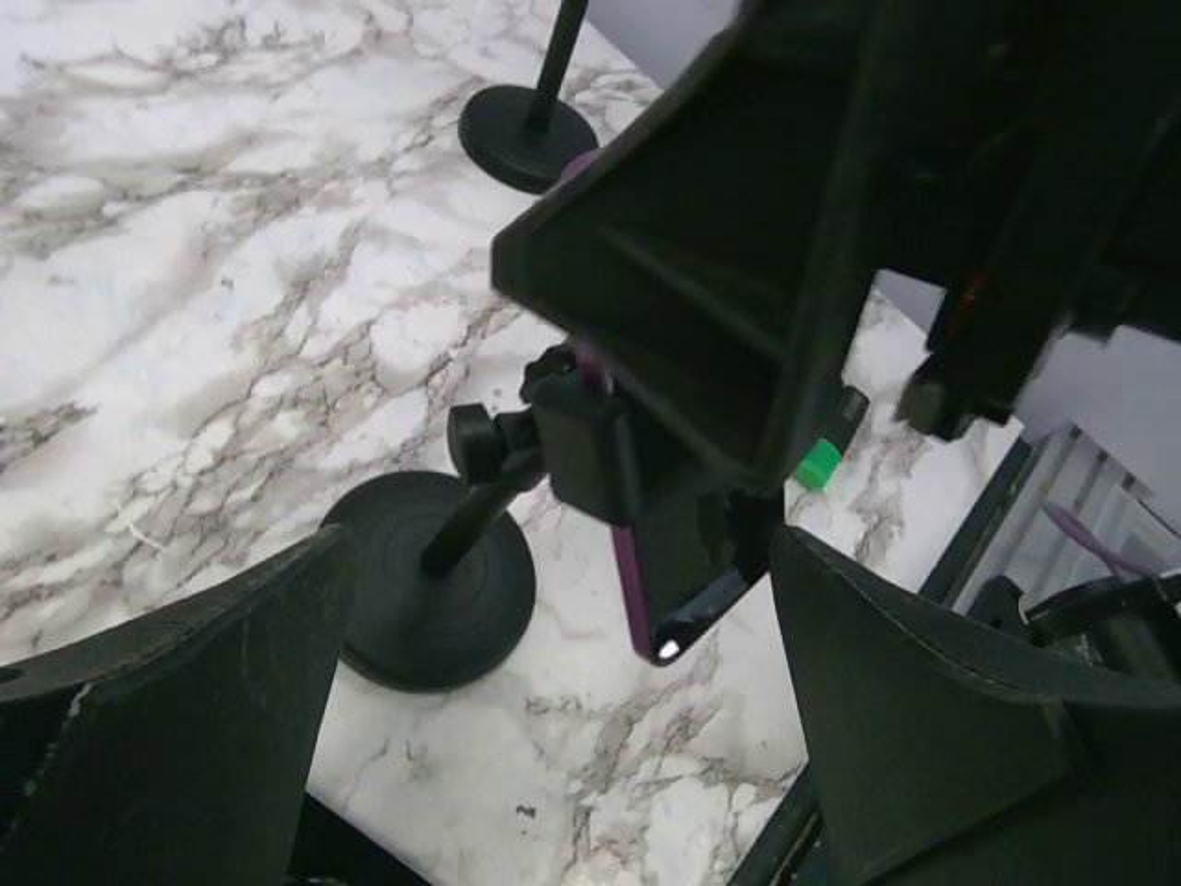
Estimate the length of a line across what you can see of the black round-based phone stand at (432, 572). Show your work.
True size ~ 11.2 cm
Opposite edges: (419, 471), (448, 689)
Size in pixels = sqrt((448 - 419)**2 + (689 - 471)**2) = 220 px
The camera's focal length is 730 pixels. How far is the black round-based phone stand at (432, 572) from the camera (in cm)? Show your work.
Depth = focal length * true size / size in pixels = 730 * 11.2 / 220 = 37.2 cm
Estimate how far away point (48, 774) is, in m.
0.065
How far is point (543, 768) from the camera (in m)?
0.343
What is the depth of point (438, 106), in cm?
55.9
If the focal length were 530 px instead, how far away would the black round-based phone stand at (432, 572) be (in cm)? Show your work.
Depth = focal length * true size / size in pixels = 530 * 11.2 / 220 = 27.0 cm
